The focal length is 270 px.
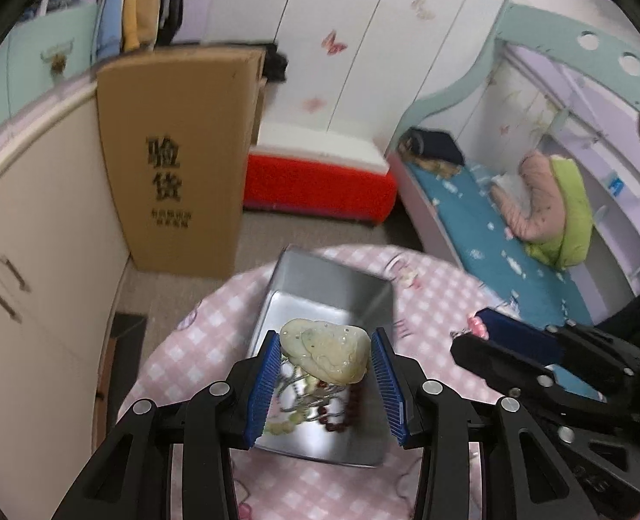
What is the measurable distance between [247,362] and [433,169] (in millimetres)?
1400

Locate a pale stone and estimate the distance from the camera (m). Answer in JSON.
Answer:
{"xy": [328, 352], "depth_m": 0.116}

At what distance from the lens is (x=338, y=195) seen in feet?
4.166

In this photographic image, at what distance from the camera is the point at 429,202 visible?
43.06 inches

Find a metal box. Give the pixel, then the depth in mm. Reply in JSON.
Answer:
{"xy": [328, 289], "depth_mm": 233}

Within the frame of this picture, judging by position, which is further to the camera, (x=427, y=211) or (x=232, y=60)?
(x=427, y=211)

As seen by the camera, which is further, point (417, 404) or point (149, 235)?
point (149, 235)

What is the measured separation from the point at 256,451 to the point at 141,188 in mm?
811

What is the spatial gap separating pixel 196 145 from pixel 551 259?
5.618 ft

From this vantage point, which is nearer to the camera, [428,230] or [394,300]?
[394,300]

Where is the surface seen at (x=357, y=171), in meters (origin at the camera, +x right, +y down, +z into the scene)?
(0.171, -0.414, 1.189)

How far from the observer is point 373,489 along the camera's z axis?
0.496 feet

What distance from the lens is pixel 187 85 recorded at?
0.471m

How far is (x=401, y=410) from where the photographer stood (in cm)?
6.7

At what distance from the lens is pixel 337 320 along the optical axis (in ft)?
0.817

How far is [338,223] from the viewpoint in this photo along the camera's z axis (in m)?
1.443

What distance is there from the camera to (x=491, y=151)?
146.8 centimetres

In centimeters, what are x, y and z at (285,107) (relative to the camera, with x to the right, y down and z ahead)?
(-17.7, -79.0, 121.0)

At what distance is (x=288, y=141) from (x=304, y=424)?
118.1 cm
